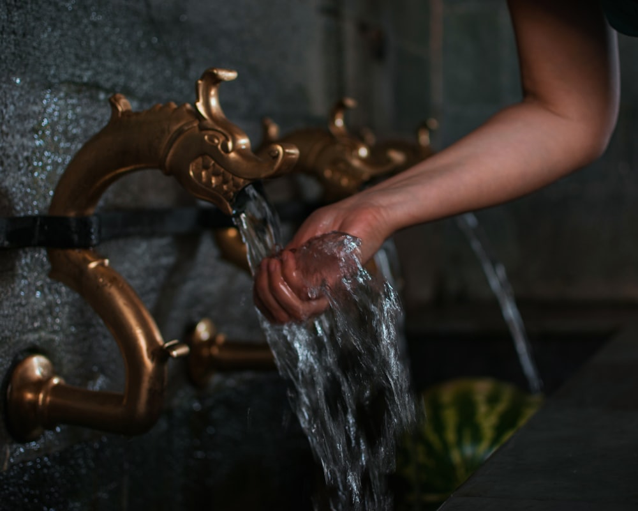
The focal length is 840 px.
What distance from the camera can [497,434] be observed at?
1866mm

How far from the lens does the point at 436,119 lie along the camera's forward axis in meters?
3.76

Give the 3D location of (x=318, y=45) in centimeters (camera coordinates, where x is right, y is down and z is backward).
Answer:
(0, -57, -227)

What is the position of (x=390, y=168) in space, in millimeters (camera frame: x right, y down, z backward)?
(129, -157, -1521)

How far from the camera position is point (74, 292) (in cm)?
126

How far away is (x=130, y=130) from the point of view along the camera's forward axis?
1.05 metres

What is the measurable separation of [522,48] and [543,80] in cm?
5

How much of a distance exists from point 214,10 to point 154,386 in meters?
0.90

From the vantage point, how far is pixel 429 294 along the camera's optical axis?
3762 mm

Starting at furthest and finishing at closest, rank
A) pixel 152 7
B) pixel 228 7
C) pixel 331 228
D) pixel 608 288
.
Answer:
pixel 608 288
pixel 228 7
pixel 152 7
pixel 331 228

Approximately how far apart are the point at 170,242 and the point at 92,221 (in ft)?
1.44

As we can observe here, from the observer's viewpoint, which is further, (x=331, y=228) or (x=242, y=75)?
(x=242, y=75)

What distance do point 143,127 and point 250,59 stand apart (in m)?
0.84

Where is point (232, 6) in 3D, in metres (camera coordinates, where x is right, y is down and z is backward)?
(-0.18, -0.52, -1.75)

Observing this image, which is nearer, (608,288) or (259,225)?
(259,225)

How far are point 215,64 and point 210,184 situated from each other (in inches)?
29.8

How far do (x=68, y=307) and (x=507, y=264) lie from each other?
284 cm

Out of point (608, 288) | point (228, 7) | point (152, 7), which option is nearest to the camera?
point (152, 7)

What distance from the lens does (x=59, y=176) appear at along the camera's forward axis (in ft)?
4.08

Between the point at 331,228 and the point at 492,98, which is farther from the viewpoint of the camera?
the point at 492,98

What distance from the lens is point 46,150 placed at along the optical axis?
1.21m

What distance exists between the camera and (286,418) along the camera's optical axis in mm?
1177

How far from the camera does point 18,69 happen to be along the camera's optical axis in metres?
1.14
